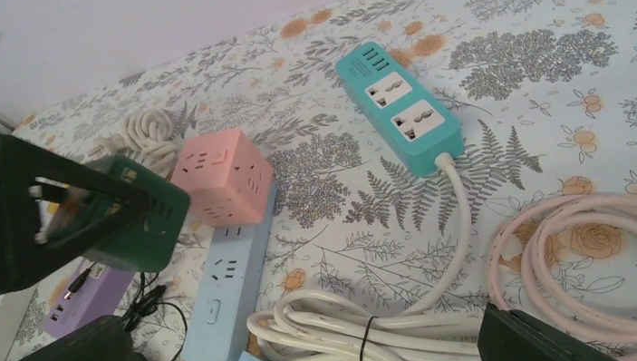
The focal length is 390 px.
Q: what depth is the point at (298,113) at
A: 43.5cm
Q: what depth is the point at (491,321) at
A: 9.4cm
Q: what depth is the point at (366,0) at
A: 50.9cm
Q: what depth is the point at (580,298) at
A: 23.8cm
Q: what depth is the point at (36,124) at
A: 70.9cm
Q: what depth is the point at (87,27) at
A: 58.5cm
